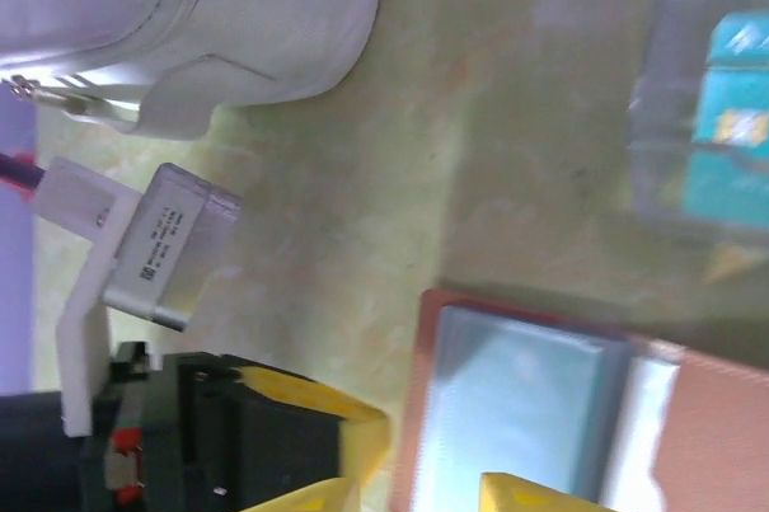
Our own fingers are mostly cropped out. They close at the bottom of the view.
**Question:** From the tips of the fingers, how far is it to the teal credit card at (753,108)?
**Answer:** 0.120 metres

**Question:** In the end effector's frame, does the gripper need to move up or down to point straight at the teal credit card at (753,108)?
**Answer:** up

